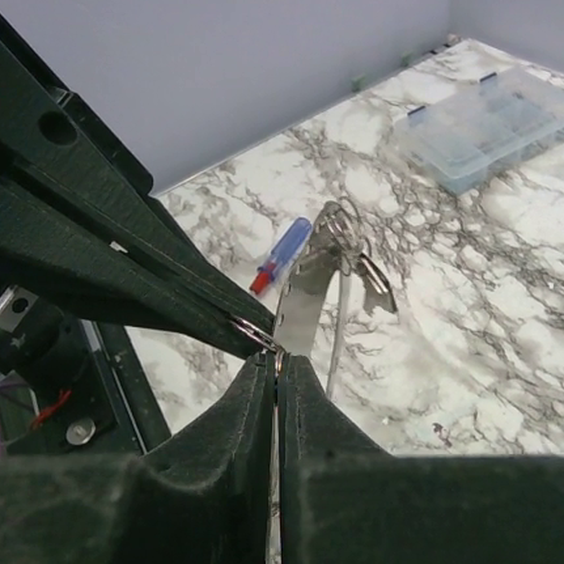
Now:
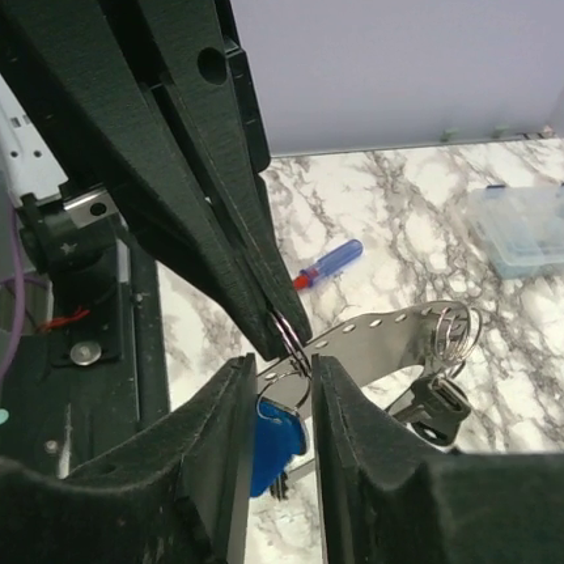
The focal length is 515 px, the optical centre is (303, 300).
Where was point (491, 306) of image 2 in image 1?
[455, 226]
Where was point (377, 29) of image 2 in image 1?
[242, 11]
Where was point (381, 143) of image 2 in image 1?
[296, 118]
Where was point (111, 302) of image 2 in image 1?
[90, 374]
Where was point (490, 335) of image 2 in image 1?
[463, 254]
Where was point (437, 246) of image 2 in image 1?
[383, 191]
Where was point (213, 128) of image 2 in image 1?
moved
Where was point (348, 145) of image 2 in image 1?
[266, 133]
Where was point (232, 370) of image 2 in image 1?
on the gripper
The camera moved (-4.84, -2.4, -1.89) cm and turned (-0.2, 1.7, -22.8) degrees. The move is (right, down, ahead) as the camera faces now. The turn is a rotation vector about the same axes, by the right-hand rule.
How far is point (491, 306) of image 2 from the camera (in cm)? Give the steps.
Same point in image 1: (455, 226)
Lens distortion: small
With the camera's turn undone = (455, 226) rotated by (0.2, -1.7, 22.8) degrees = (456, 286)
Disparity in x = 456 - 491 = -35 px
Pixels from centre = 456 - 303 = 153 px
Depth = (focal length × move right - pixels from centre × move ahead) / disparity = (515 × (-4.84) - 153 × (-1.89)) / (-35) = (-2492.6 - (-289.17)) / (-35) = -2203.43 / (-35) = 63.0 cm
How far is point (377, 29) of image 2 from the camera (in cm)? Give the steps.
Same point in image 1: (242, 11)
Lens distortion: small
With the camera's turn undone = (242, 11) rotated by (0.2, -1.7, 22.8) degrees = (344, 4)
Disparity in x = 344 - 377 = -33 px
Pixels from centre = 344 - 303 = 41 px
Depth = (focal length × move right - pixels from centre × move ahead) / disparity = (515 × (-4.84) - 41 × (-1.89)) / (-33) = (-2492.6 - (-77.49)) / (-33) = -2415.11 / (-33) = 73.2 cm
